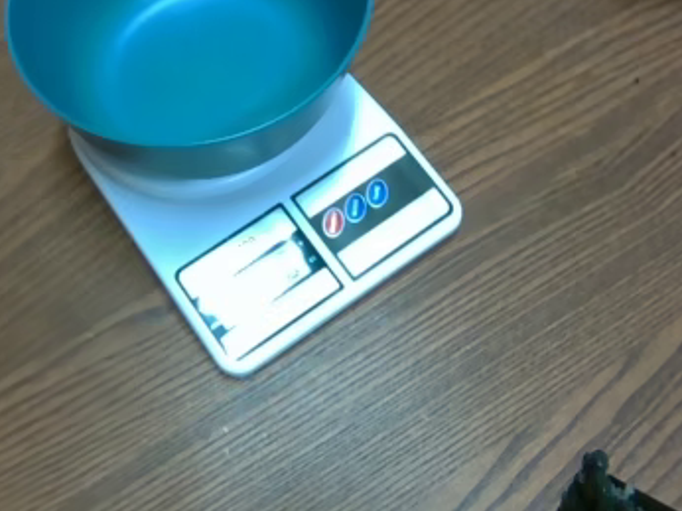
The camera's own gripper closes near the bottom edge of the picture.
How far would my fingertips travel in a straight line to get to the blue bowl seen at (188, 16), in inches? 12.6 inches away.
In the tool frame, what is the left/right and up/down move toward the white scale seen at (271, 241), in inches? You'd move 0.2 inches right and 2.3 inches down.
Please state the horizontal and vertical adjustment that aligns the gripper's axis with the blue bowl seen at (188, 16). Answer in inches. It's 1.6 inches left and 1.7 inches up in the gripper's frame.
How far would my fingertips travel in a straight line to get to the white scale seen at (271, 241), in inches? 9.5 inches away.
